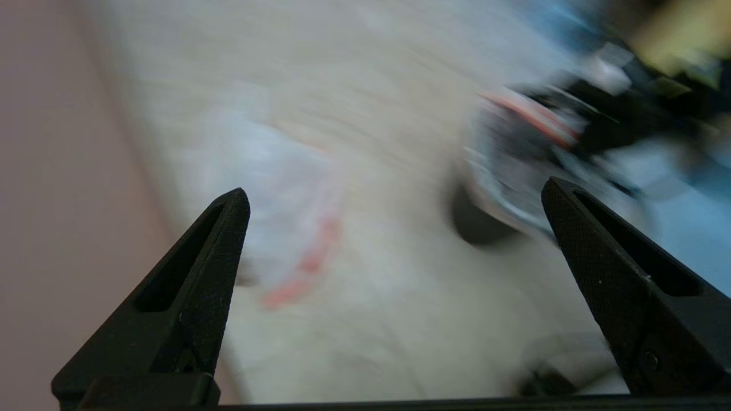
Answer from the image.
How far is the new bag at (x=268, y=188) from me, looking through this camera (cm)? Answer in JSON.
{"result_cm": 68.9}
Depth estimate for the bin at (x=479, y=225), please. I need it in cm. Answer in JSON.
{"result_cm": 78.8}
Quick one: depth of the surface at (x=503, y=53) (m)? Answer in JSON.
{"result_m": 0.986}
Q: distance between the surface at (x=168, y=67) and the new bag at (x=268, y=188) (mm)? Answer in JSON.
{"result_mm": 431}
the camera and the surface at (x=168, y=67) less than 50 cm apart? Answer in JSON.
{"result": false}
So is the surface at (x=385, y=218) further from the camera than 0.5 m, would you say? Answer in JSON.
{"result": true}
